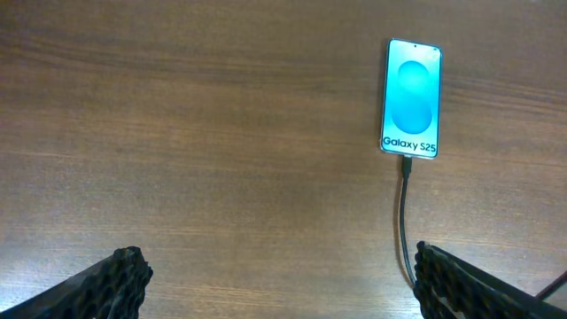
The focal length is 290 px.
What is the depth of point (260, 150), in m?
0.32
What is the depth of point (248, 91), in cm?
33.0
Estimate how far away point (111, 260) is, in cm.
8.1
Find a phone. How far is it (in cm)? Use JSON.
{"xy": [412, 89], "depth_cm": 34.7}
